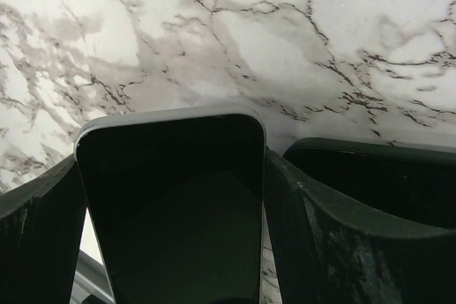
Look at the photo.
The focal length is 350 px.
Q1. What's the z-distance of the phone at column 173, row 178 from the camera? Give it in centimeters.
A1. 13.6 cm

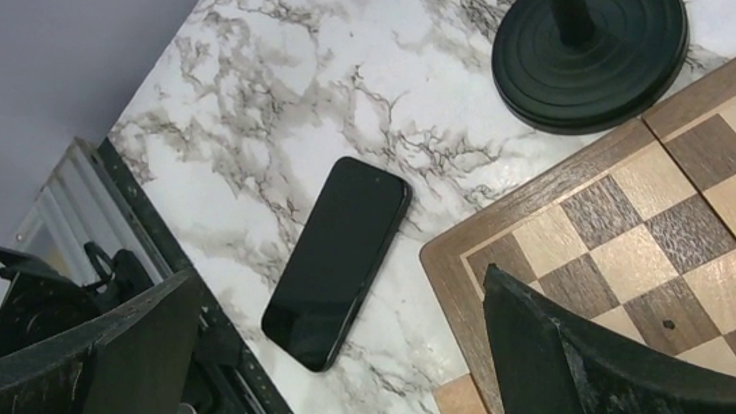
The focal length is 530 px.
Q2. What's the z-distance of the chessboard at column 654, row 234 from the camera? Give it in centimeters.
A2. 26.0 cm

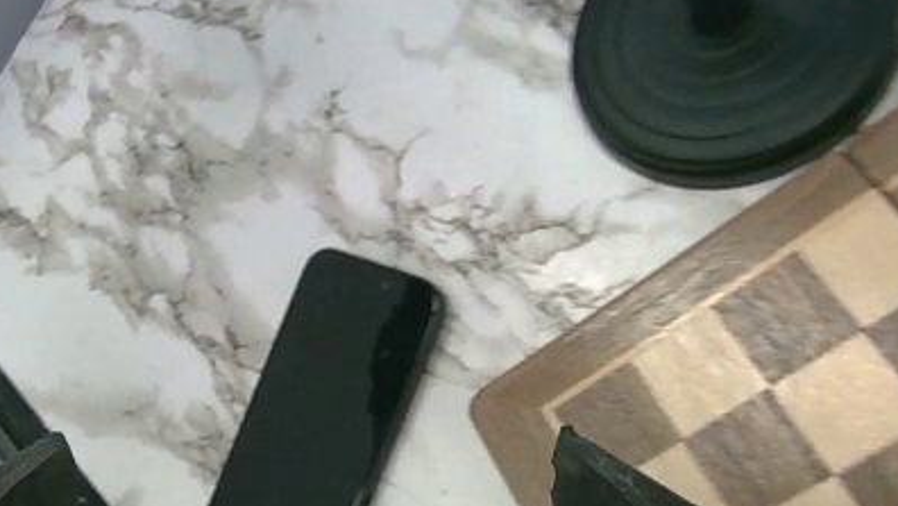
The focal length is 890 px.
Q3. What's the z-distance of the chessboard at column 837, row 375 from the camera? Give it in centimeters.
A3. 25.6 cm

